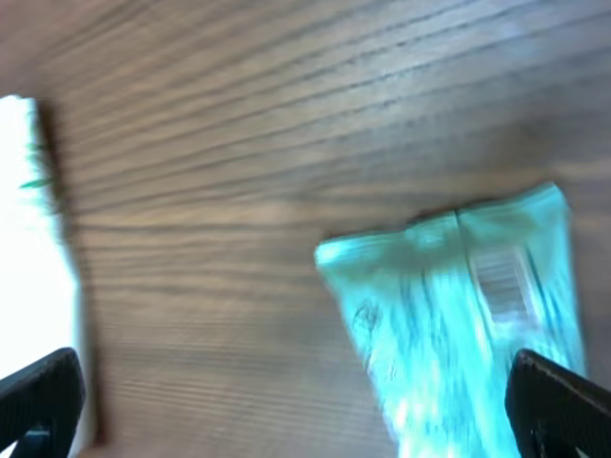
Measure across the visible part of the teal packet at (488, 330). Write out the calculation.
Physical size ≈ 7.7 cm
Opposite edges: (364, 363), (577, 308)
Apparent size = √((577 - 364)² + (363 - 308)²) = 220 px
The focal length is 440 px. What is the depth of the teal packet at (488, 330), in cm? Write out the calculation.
Distance from the camera = focal length × physical size / apparent size = 440 × 7.7 / 220 = 15.4 cm
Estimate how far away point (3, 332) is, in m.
0.212
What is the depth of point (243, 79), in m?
0.177
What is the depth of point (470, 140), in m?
0.151
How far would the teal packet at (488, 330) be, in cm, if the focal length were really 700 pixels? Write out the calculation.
Distance from the camera = focal length × physical size / apparent size = 700 × 7.7 / 220 = 24.5 cm
